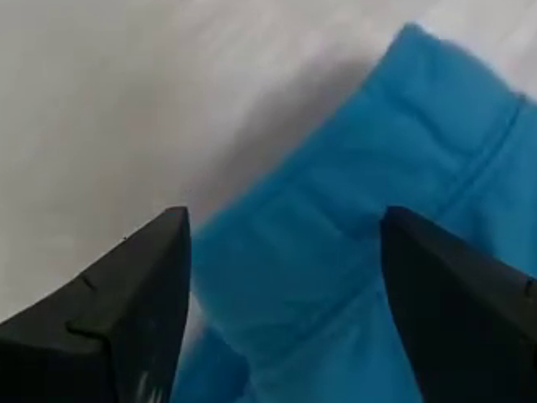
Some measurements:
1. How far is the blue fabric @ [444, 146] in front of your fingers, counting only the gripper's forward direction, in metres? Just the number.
0.025
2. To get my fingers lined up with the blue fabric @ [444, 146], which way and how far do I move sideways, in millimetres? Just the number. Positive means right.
+41
